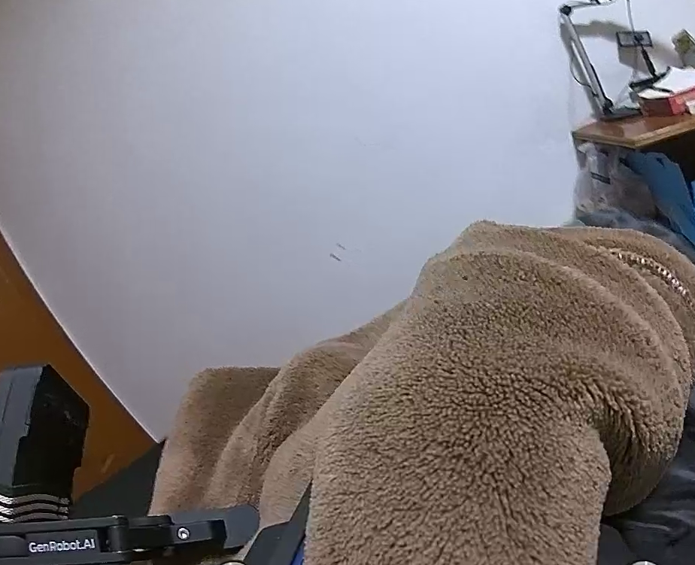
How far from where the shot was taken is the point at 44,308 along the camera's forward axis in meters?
1.77

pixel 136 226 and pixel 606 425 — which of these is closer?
pixel 606 425

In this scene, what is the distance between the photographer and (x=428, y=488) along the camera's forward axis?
0.259ft

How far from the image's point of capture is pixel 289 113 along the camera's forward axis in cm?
148.0

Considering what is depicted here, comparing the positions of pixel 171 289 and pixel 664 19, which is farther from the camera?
pixel 171 289

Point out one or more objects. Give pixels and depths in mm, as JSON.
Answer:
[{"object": "white wall", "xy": [281, 58], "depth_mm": 1420}]

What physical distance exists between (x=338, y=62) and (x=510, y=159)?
65.1cm

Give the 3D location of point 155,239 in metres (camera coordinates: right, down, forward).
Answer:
(-0.732, -0.181, 1.662)

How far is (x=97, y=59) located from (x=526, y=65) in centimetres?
154.0

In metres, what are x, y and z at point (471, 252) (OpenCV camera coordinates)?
(0.033, -0.009, 0.124)

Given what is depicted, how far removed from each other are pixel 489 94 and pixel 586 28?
1.386 feet

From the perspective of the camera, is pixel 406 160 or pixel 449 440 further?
pixel 406 160

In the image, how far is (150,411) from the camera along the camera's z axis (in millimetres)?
1926

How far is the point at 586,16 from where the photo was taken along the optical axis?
1226mm

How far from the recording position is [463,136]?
1444 mm

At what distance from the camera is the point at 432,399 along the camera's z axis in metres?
0.09

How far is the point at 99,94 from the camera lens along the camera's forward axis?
1495 millimetres

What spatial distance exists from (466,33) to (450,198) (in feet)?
1.87
